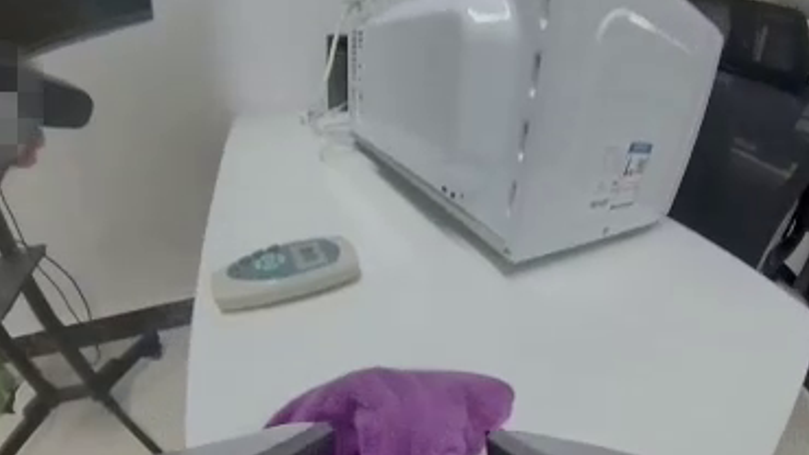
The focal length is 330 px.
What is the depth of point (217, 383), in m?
0.179
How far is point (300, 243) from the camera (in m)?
0.267
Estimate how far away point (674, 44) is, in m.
0.213
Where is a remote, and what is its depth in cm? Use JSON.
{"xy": [291, 270], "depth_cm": 23.7}
